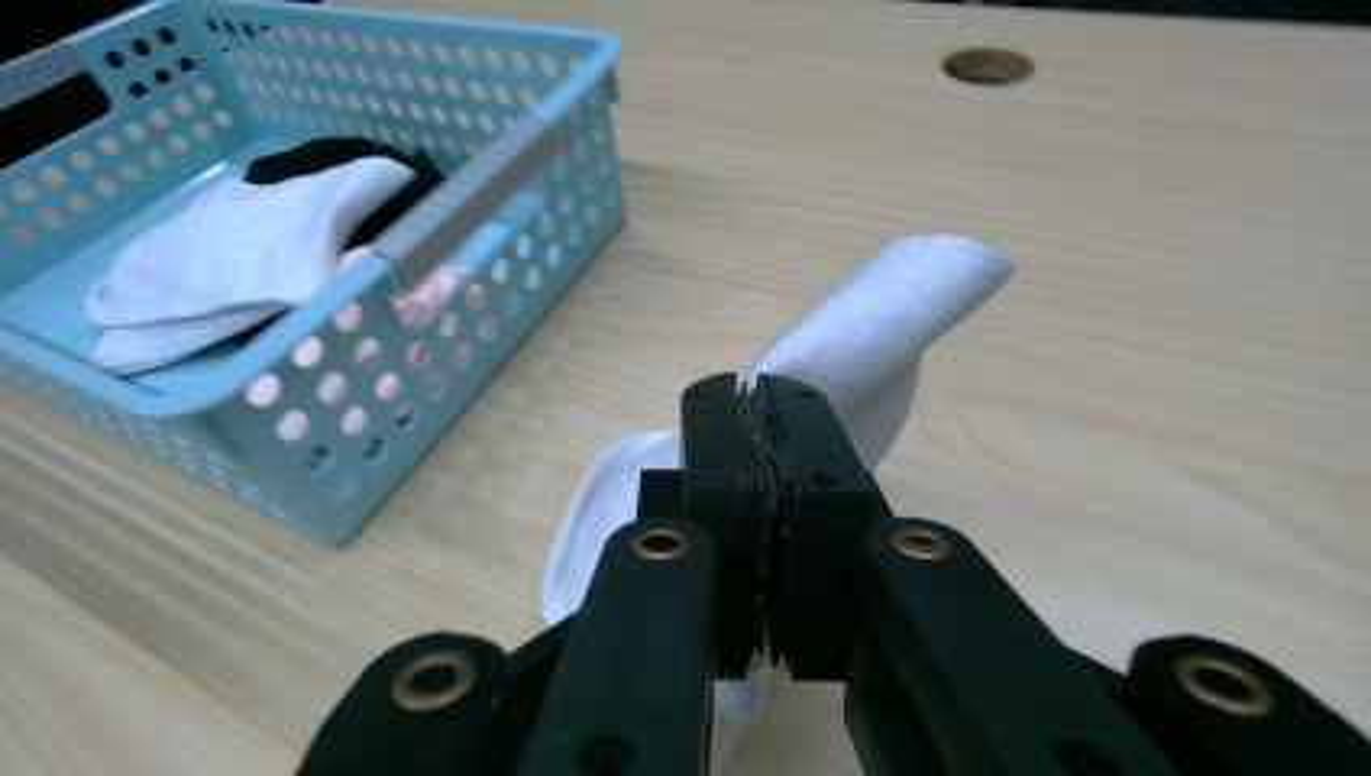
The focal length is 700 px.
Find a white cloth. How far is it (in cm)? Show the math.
Pixel: (234, 260)
Edge pixels: (96, 320), (408, 171)
Span in the image = √((408 − 96)² + (320 − 171)²) = 346 px
True span ≈ 14.9 cm
Depth = focal length × true span / span in the image = 700 × 14.9 / 346 = 30.1 cm
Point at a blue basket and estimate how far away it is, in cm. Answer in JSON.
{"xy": [302, 415], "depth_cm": 19.6}
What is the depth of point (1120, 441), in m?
0.226
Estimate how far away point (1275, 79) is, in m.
0.355
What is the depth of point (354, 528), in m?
0.229
